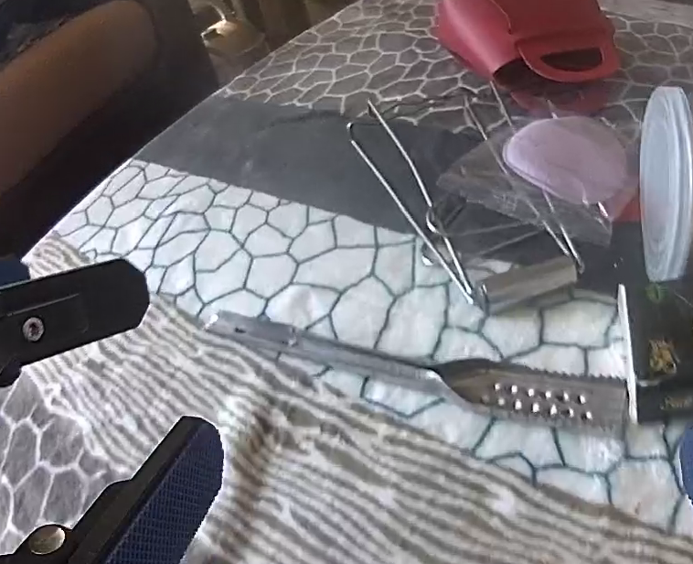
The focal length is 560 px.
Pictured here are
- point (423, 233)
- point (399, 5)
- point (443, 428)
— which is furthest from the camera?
point (399, 5)

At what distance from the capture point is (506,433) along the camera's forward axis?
19.9cm

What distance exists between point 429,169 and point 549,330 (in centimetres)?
13.4

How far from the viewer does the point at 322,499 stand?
0.202 m

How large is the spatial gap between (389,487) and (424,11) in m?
0.454

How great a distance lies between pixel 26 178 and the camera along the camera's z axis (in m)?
0.742

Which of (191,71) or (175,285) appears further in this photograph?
(191,71)

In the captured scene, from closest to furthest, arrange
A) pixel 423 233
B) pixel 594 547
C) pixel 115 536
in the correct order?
pixel 115 536 → pixel 594 547 → pixel 423 233

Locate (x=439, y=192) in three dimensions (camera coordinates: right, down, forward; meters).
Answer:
(0.051, -0.049, 0.304)

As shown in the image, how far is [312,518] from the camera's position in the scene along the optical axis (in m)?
0.197

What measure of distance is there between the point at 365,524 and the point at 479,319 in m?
0.101

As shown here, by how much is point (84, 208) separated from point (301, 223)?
0.646ft

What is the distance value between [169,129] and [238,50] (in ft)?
2.664

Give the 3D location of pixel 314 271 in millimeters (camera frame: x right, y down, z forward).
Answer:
(-17, -5, 286)

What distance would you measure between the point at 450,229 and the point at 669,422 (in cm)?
14.6

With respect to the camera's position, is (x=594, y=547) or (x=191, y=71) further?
(x=191, y=71)

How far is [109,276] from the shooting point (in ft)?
0.430

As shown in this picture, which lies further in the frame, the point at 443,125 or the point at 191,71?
the point at 191,71

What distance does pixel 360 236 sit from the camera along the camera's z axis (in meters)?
0.296

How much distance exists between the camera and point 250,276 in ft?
0.971

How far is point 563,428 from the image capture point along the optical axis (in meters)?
0.193

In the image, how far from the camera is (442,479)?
0.637 ft

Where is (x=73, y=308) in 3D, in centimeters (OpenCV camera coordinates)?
(-6.2, 0.6, 11.7)
